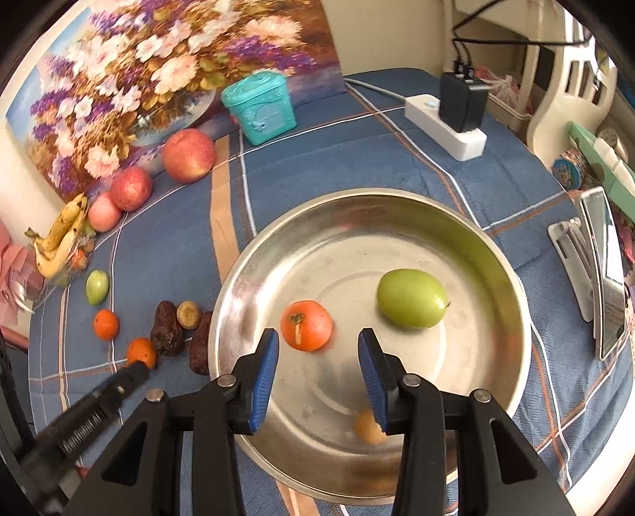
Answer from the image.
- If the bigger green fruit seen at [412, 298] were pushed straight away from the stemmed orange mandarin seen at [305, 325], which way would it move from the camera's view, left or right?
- Right.
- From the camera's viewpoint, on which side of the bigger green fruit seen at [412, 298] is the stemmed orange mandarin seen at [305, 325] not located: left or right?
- Right.
